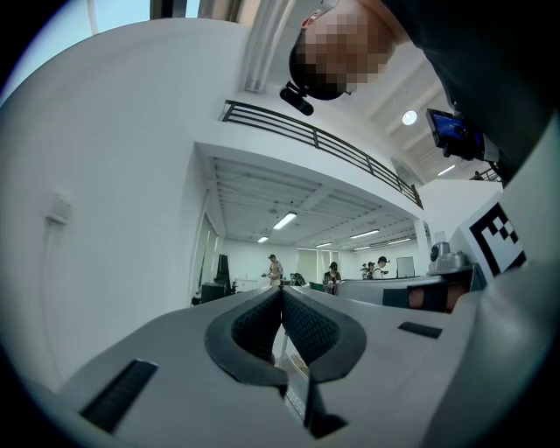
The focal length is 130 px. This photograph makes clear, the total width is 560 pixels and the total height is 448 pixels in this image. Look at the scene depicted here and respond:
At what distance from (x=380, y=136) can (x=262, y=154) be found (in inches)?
199.32

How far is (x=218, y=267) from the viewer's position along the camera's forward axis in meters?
5.17

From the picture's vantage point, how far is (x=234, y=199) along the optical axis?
293.9cm

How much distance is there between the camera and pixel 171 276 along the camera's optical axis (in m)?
1.12

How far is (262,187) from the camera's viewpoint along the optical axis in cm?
243.0

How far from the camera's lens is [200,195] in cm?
189.3

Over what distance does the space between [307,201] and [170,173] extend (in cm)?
239.8

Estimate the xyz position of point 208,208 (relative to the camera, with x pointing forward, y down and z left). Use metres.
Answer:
(2.853, -0.340, 1.650)

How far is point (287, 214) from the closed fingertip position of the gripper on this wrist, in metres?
2.79

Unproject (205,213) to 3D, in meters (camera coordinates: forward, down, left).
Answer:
(2.835, -0.238, 1.731)

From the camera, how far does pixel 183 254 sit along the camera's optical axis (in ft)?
4.82

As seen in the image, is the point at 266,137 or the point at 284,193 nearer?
the point at 266,137

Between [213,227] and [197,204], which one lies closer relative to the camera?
[197,204]

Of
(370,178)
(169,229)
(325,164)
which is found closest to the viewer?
(169,229)

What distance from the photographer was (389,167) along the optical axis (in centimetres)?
351.5

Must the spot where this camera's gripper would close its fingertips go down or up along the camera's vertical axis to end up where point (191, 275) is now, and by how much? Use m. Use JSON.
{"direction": "down", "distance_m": 0.760}

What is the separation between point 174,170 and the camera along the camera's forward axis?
93.5 centimetres

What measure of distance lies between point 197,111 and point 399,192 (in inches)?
159.28

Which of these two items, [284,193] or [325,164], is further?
[284,193]

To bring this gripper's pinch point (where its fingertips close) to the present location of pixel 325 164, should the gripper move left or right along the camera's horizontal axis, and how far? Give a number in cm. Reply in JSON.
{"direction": "right", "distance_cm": 64.1}

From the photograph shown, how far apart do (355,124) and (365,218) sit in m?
2.95

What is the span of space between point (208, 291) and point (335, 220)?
373.2cm

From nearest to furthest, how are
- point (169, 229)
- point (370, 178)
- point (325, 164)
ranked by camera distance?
point (169, 229)
point (325, 164)
point (370, 178)

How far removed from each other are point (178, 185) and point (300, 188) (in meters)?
1.94

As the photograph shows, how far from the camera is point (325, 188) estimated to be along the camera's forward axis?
7.098 ft

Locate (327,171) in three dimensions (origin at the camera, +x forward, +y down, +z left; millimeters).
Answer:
(1684, -717, -658)

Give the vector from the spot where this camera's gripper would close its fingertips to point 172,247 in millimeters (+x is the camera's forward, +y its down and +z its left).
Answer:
(1042, 198, 1125)
